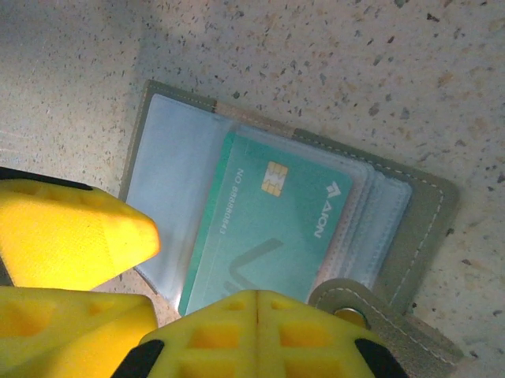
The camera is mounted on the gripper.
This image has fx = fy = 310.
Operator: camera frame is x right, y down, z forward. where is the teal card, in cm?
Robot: (0.8, 0.4, 10.9)
